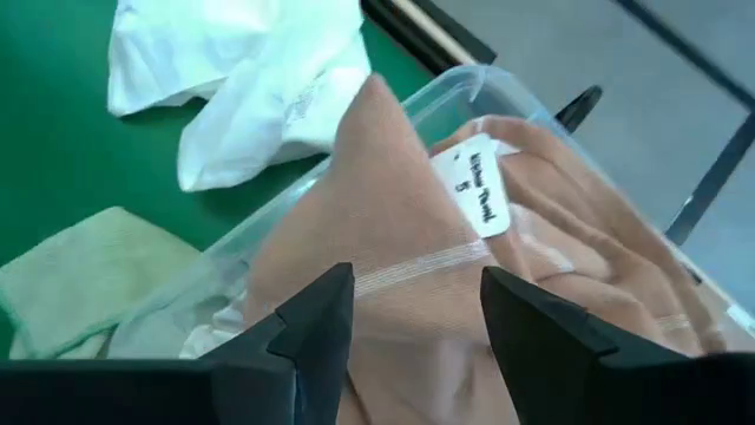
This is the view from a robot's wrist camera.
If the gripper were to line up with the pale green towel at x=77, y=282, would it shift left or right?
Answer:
From what I can see, left.
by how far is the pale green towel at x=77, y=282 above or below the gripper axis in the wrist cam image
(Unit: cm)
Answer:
I'd say 8.1 cm down.
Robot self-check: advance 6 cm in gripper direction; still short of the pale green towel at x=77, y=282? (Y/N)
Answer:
Y
